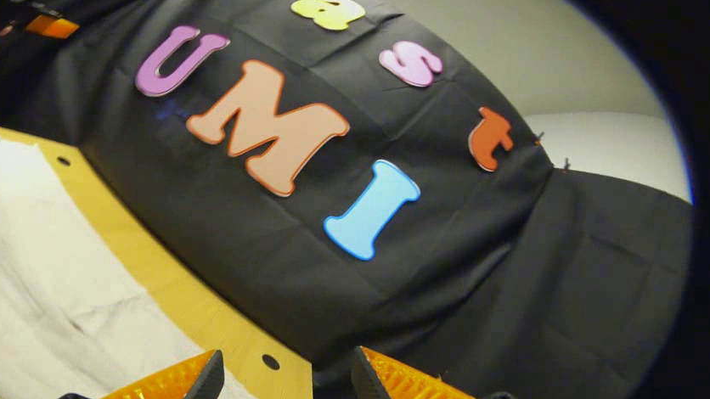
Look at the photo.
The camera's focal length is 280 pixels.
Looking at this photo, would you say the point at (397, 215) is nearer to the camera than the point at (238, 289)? no
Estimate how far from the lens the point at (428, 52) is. approximately 0.889 metres
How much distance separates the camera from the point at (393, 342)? approximately 0.787 metres
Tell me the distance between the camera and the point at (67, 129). approximately 0.582 metres
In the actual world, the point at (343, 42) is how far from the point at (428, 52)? approximately 0.335 metres
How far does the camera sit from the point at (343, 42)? approximately 0.789 metres
